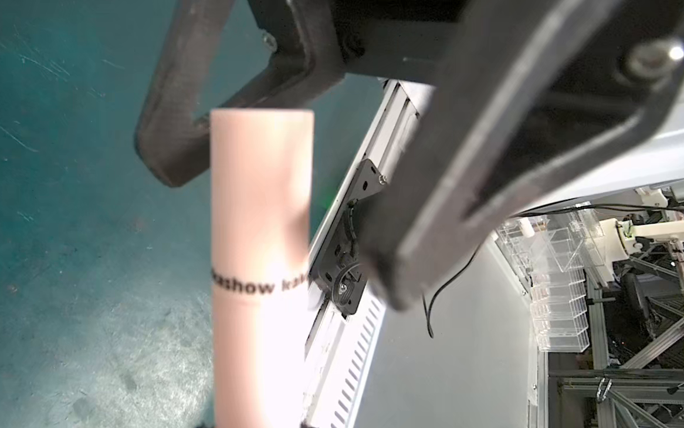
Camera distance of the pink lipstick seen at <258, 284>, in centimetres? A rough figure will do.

roughly 7 cm

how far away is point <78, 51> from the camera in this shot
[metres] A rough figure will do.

roughly 0.27 m

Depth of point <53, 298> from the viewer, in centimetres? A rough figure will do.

roughly 22 cm

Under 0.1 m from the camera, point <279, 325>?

yes

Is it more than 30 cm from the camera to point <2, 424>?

no

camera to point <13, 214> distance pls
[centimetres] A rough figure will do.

roughly 21 cm

